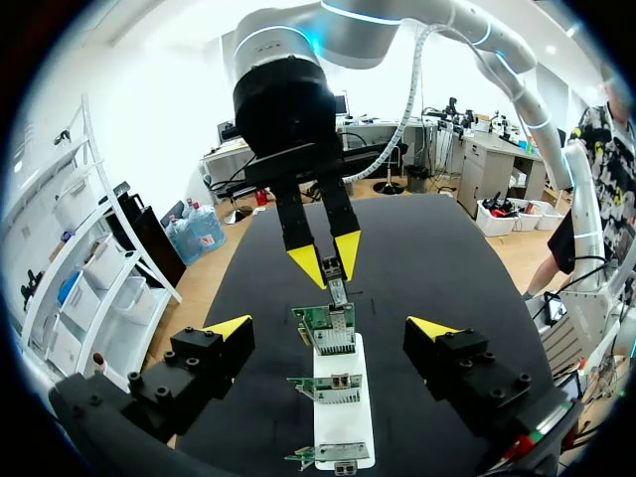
[request] Say the depth of the point at (253, 279).
[reply] 17.9 inches.
[request] What's the straight distance from the point at (489, 150) over to the point at (253, 279)?
[reply] 76.2 inches.
[request] What distance is the point at (386, 312) from the camera at?
[reply] 13.9 inches.
[request] Checking: how far is the point at (396, 107) from my camera right now?
[reply] 90.0 inches.
[request] In the actual world, the point at (396, 107) is how far from the point at (220, 114)?
[reply] 101.8 inches.
[request] Which object lies further away from the lens, the point at (489, 150) or the point at (220, 114)?
[reply] The point at (220, 114).
